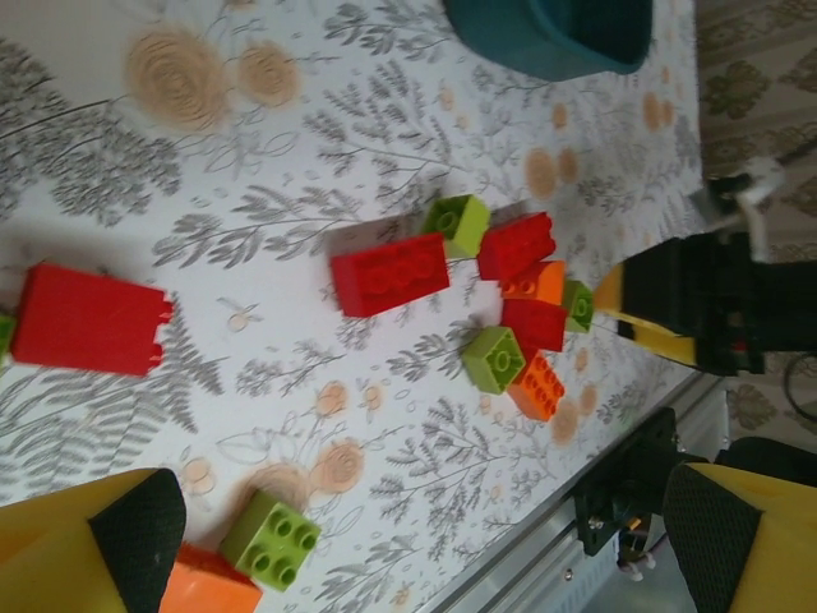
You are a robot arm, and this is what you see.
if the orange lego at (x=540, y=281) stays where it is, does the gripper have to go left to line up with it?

no

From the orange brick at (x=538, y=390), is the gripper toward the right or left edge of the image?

left

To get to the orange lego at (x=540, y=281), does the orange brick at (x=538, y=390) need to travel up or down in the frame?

up

